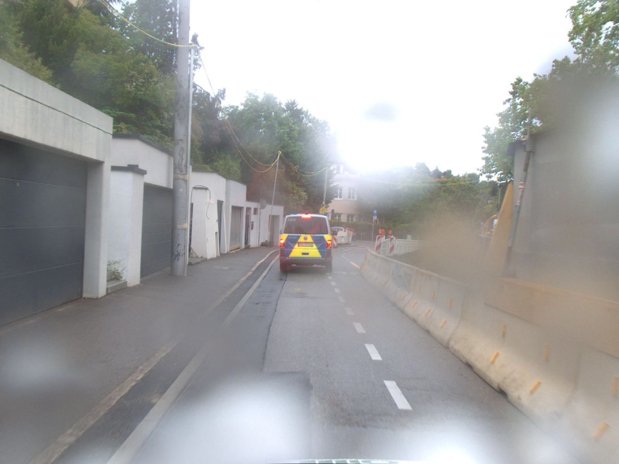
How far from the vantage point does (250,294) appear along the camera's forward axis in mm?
13450

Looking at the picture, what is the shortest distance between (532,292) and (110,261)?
8901 mm

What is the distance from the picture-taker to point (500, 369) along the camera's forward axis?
6.33 metres

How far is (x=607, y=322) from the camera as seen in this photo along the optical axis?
14.8 ft

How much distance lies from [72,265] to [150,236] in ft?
19.3

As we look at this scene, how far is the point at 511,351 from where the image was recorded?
20.8 feet

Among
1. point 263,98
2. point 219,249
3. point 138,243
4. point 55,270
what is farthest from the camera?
point 263,98

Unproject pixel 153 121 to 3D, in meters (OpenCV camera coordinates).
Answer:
(-7.65, -5.20, 30.78)

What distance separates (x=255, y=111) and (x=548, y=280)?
145 ft

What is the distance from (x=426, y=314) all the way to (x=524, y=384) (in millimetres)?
4447

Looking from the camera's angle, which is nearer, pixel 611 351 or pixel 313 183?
pixel 611 351

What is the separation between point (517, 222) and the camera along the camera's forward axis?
301 inches

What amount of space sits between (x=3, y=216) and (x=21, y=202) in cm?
59

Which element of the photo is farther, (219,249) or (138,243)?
(219,249)

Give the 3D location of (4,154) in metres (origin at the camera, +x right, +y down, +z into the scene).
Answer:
(-3.84, -0.93, 7.90)

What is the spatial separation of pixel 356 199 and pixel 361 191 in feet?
6.94

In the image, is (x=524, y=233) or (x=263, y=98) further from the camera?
(x=263, y=98)

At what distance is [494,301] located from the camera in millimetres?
7154

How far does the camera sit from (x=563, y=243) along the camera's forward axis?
20.6ft

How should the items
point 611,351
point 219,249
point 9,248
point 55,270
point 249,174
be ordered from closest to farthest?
point 611,351, point 9,248, point 55,270, point 219,249, point 249,174

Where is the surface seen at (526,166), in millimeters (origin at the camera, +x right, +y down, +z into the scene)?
(2598, -744, 7446)

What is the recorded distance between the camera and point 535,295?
5877 mm

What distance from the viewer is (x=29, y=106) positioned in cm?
789
